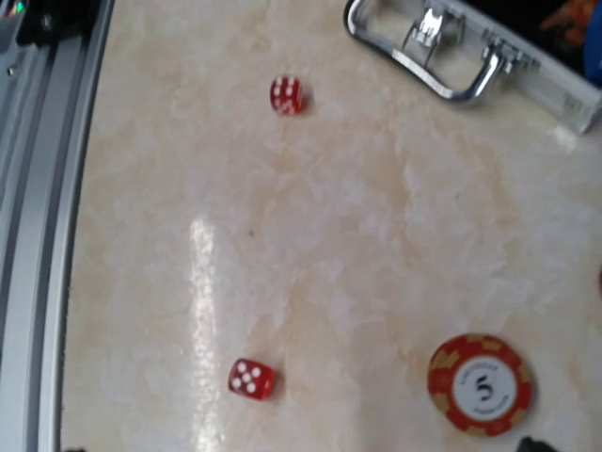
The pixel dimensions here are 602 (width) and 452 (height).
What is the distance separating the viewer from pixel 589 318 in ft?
0.653

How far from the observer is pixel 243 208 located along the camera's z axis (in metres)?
0.253

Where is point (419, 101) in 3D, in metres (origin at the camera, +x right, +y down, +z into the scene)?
(0.069, -0.070, 0.260)

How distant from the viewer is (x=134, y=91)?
0.996 ft

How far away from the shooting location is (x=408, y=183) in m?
0.242

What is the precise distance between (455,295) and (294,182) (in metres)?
0.101

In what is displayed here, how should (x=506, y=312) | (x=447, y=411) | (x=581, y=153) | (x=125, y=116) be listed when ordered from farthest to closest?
(x=125, y=116) → (x=581, y=153) → (x=506, y=312) → (x=447, y=411)

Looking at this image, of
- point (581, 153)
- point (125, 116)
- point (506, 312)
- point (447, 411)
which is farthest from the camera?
point (125, 116)

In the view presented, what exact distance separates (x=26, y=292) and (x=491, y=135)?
0.906 feet

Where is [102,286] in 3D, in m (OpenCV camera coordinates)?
(-0.106, 0.033, 0.250)

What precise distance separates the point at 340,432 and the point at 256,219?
0.113 m

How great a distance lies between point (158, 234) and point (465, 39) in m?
0.205

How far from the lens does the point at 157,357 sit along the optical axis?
0.229 metres

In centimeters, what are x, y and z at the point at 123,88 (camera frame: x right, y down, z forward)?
(-11.7, -9.3, 30.7)

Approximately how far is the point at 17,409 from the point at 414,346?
21.0cm

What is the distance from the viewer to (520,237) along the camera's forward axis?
0.723 feet

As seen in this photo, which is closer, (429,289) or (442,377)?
(442,377)

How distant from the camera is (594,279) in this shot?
0.673 feet

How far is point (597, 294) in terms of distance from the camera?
202mm

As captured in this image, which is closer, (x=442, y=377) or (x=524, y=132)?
(x=442, y=377)

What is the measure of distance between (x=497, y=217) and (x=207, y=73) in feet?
0.639

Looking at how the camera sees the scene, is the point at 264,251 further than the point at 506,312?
Yes

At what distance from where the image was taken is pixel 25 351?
0.792ft
